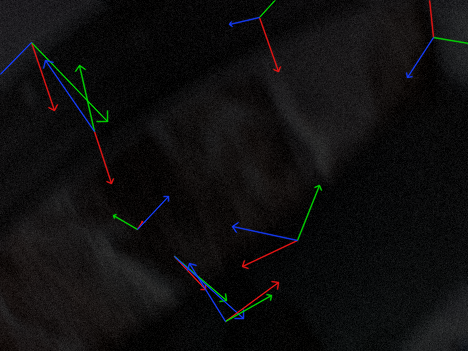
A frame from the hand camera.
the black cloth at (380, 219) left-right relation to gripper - right
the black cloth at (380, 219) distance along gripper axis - 4.5 centimeters
